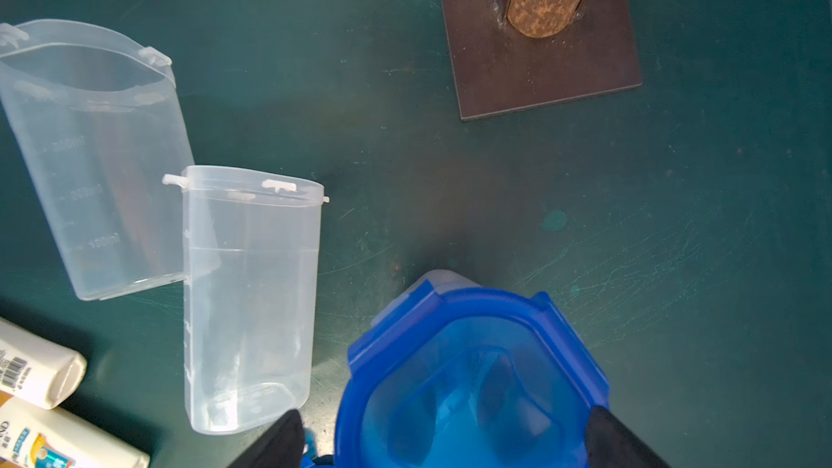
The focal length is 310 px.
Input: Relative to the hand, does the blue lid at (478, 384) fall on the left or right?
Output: Going by the photo, right.
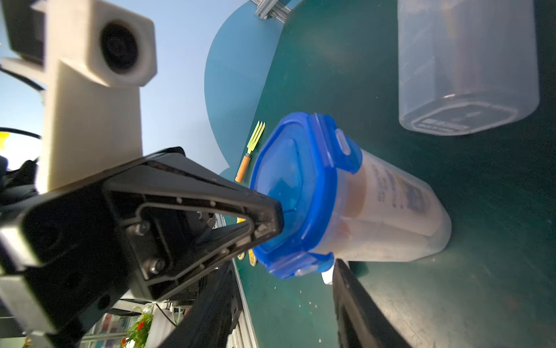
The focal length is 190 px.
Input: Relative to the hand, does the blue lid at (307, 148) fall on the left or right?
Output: Going by the photo, right.
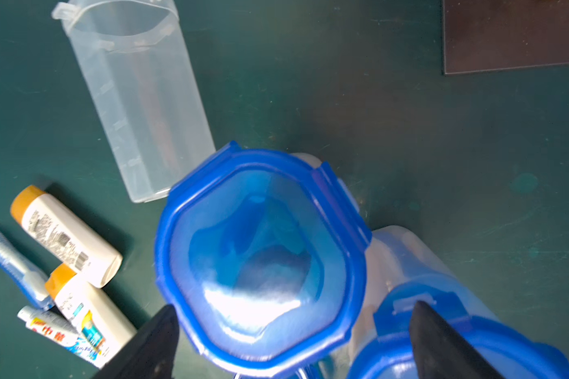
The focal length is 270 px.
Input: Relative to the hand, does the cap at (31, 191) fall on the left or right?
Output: Going by the photo, left.
